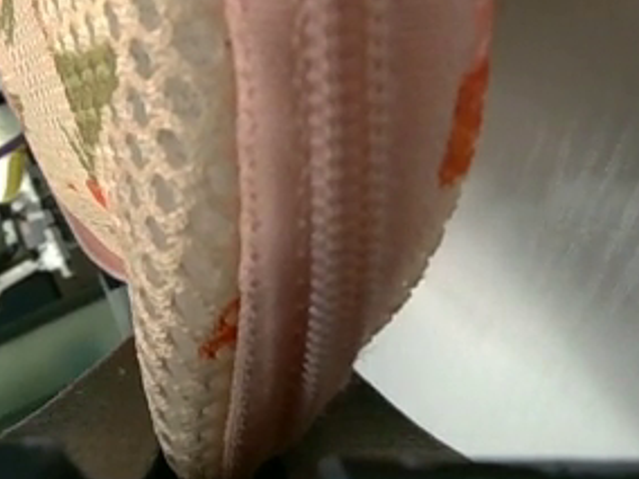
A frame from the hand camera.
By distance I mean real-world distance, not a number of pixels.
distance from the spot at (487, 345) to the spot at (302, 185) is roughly 12cm
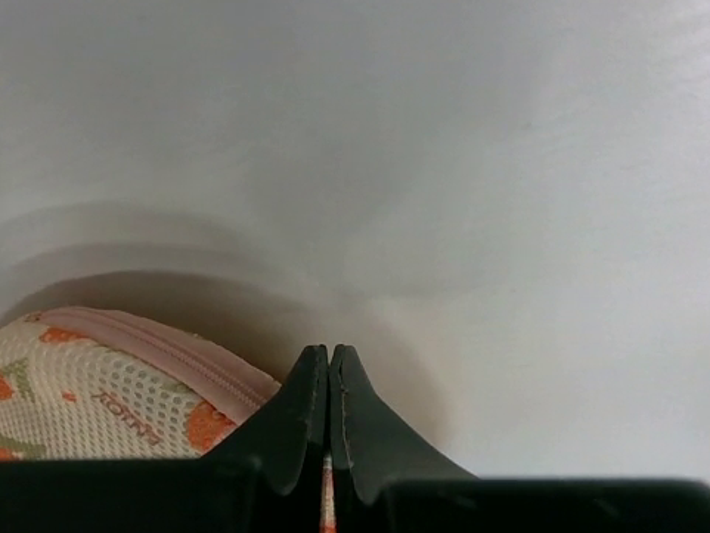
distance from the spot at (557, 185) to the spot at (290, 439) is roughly 7cm
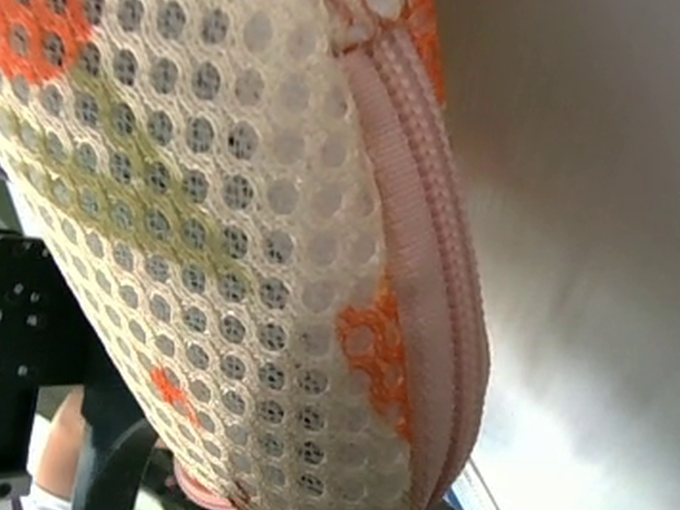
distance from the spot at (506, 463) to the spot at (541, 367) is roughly 8cm
